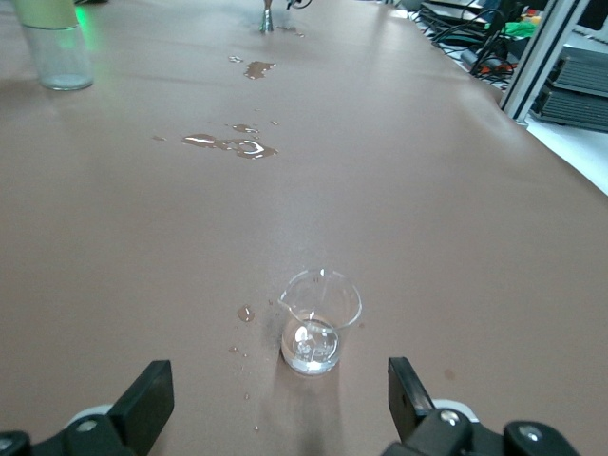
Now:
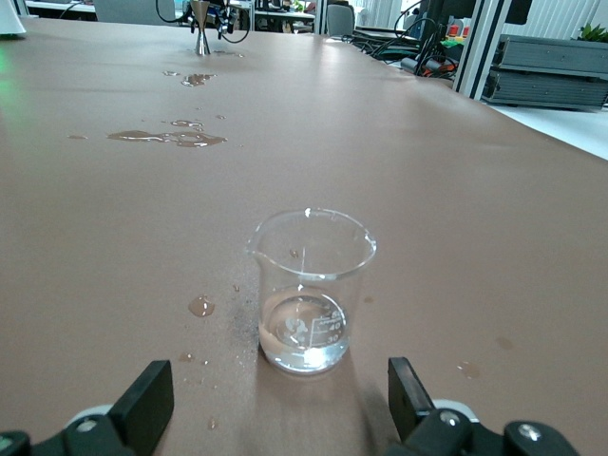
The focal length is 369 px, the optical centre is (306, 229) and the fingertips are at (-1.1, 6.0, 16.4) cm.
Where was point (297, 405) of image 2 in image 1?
[298, 393]
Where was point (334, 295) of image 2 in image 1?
[333, 328]
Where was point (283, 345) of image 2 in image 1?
[295, 354]
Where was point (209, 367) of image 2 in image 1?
[247, 358]
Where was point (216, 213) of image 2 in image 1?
[262, 232]
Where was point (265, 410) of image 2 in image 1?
[278, 393]
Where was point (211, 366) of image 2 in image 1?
[248, 358]
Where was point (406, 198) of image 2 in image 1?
[418, 233]
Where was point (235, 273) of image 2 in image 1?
[271, 289]
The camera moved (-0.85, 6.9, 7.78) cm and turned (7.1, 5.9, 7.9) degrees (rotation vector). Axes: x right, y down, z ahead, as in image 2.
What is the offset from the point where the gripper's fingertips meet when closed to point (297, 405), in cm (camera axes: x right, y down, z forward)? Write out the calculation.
Same point in image 1: (298, 393)
Lens distortion: small
Corrected for the turn = (298, 393) rotated by (-7.1, -5.9, -7.9) degrees = (286, 454)
Shift in y = 454 - 405 = 49 px
Pixels from centre = 454 - 229 = 225 px
Depth = (focal length * move down - pixels from centre * move ahead) / shift = (369 * 6.9 - 225 * 7.78) / 49 = (2546.1 - 1750.5) / 49 = 795.6 / 49 = 16.2 cm
Right of the camera = (x - centre x) * depth / focal length = (297 - 306) * 16.2 / 369 = -0.4 cm
Down from the camera = (y - centre y) * depth / focal length = (405 - 229) * 16.2 / 369 = 7.7 cm
From the fingertips = (right, down, depth) - fingertips = (-0.4, 7.7, 16.2) - (-1.1, 6.0, 16.4) = (0.7, 1.7, -0.2) cm
Is that point where the fingertips would close? no
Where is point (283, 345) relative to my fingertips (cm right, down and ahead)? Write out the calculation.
Same point in image 1: (295, 354)
Lens distortion: small
Corrected for the turn = (295, 354) rotated by (-7.1, -5.9, -7.9) degrees = (277, 411)
Shift in y = 411 - 345 = 66 px
Pixels from centre = 411 - 229 = 182 px
Depth = (focal length * move down - pixels from centre * move ahead) / shift = (369 * 6.9 - 182 * 7.78) / 66 = (2546.1 - 1415.96) / 66 = 1130.14 / 66 = 17.1 cm
Right of the camera = (x - centre x) * depth / focal length = (283 - 306) * 17.1 / 369 = -1.1 cm
Down from the camera = (y - centre y) * depth / focal length = (345 - 229) * 17.1 / 369 = 5.4 cm
From the fingertips = (right, down, depth) - fingertips = (-1.1, 5.4, 17.1) - (-1.1, 6.0, 16.4) = (0.0, -0.6, 0.7) cm
Is that point where the fingertips would close? maybe
